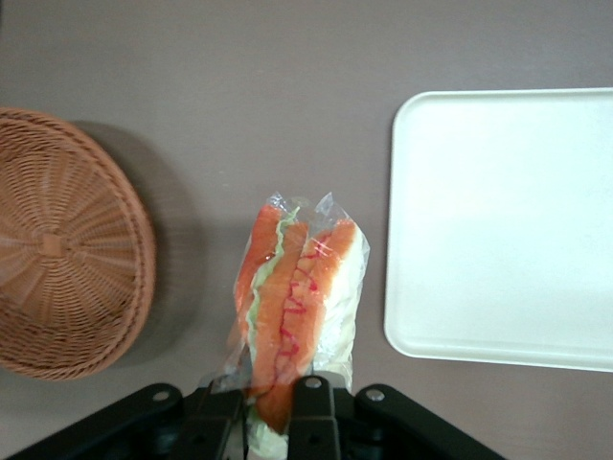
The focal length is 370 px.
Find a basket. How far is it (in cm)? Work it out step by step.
Pixel: (67, 253)
Opposite edges: (78, 129), (78, 377)
Apparent size = 377 - 129 = 248 px
Actual size ≈ 26.5 cm
Distance = focal length · actual size / apparent size = 370 · 26.5 / 248 = 39.5 cm
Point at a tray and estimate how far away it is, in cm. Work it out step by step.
Pixel: (503, 224)
Opposite edges: (498, 91), (498, 362)
Apparent size = 362 - 91 = 271 px
Actual size ≈ 27.1 cm
Distance = focal length · actual size / apparent size = 370 · 27.1 / 271 = 37.0 cm
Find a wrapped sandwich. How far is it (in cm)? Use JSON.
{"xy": [298, 303], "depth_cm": 13.3}
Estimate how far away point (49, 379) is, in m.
0.414
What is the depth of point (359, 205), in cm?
38.3
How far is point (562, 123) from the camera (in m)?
0.340
